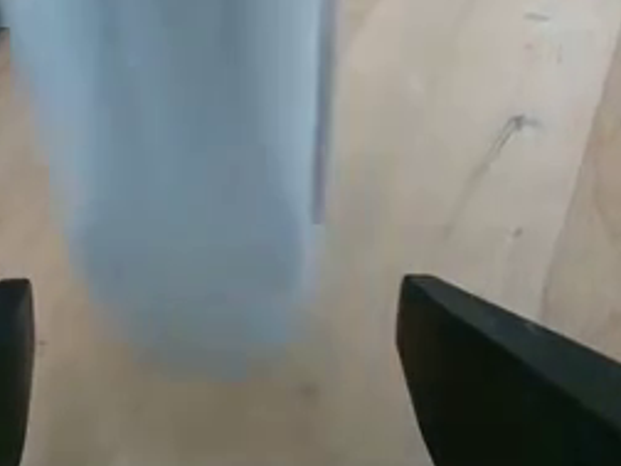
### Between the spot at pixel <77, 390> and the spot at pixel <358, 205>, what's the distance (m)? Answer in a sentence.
The actual distance between the spot at pixel <77, 390> and the spot at pixel <358, 205> is close to 0.057 metres.

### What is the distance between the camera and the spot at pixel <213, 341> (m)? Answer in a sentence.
The camera is separated from the spot at pixel <213, 341> by 0.121 metres.

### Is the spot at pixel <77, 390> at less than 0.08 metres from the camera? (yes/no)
No

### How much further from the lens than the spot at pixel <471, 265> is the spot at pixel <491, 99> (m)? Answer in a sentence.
The depth gap between the spot at pixel <471, 265> and the farther spot at pixel <491, 99> is 0.023 metres.

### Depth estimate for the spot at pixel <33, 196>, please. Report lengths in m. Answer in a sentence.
From the viewpoint of this photo, the spot at pixel <33, 196> is 0.141 metres away.

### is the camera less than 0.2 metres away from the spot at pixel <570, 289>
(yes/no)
Yes

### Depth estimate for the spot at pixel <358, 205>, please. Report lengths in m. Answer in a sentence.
The estimated depth of the spot at pixel <358, 205> from the camera is 0.144 metres.

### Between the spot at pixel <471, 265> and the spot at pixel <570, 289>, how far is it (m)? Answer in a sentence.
A straight line from the spot at pixel <570, 289> to the spot at pixel <471, 265> would be 0.015 metres long.

